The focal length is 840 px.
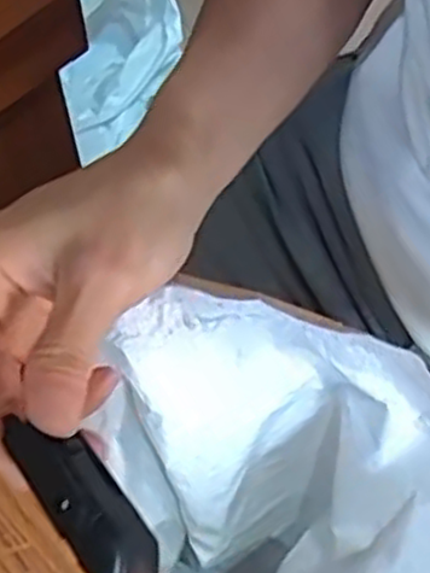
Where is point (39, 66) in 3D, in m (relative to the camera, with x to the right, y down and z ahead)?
(-0.105, -0.131, 0.505)

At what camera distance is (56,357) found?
250 millimetres

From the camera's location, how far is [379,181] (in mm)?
405

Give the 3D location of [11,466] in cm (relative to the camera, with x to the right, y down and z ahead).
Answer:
(-6.0, 5.3, 24.3)

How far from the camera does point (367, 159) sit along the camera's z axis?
1.348 feet

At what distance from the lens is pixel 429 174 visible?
1.196 ft

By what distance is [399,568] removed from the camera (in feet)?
1.32

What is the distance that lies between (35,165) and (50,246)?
0.34 metres

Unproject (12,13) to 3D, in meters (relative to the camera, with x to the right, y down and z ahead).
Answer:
(-0.101, -0.136, 0.422)

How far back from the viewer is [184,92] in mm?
318

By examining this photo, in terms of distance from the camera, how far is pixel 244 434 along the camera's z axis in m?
0.42

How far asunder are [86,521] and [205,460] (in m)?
0.20

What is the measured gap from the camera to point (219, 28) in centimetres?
35.4

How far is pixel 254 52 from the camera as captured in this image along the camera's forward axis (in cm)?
34.1
